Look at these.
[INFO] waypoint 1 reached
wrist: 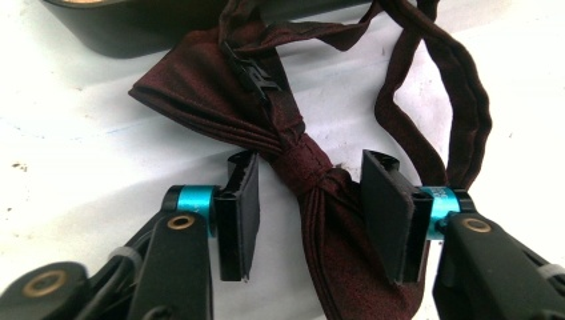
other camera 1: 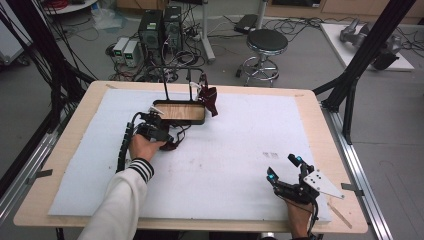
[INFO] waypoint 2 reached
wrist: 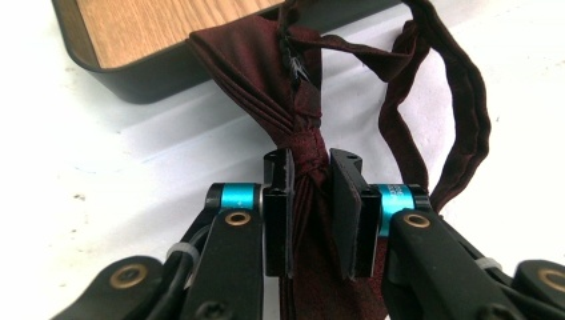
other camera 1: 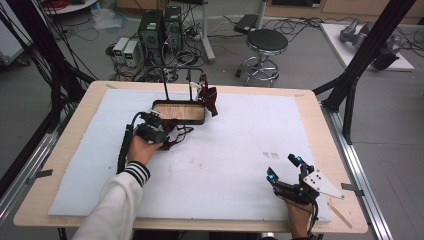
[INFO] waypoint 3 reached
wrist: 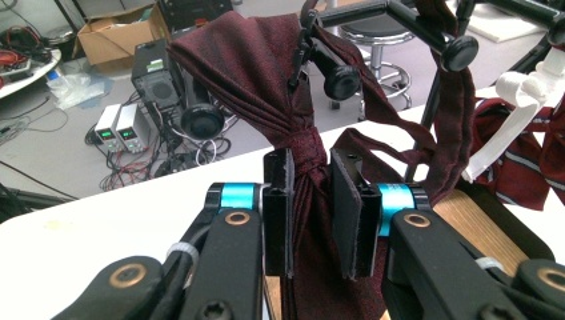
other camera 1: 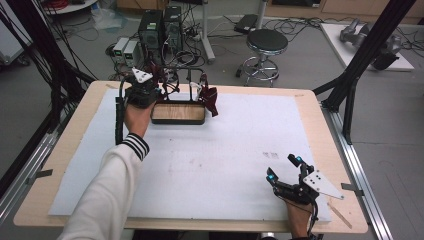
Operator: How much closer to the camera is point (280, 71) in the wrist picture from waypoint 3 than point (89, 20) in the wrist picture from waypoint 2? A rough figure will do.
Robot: 45 millimetres
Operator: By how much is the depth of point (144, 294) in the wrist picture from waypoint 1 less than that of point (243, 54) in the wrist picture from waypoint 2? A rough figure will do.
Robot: 45 millimetres
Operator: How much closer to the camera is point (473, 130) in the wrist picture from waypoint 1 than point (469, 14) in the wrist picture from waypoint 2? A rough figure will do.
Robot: 56 millimetres
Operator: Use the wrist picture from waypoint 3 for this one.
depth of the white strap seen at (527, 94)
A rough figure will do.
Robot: Around 148 millimetres
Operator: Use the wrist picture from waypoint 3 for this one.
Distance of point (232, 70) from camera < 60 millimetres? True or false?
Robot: False
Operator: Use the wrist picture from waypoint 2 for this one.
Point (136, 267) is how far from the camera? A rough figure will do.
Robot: Around 56 millimetres
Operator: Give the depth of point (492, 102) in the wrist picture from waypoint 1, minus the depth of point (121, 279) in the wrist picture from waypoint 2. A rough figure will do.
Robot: 82 millimetres
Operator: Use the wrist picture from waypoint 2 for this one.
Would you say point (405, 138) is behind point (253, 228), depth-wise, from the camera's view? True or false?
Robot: True
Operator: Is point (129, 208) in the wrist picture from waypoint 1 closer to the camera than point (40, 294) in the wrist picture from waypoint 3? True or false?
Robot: True
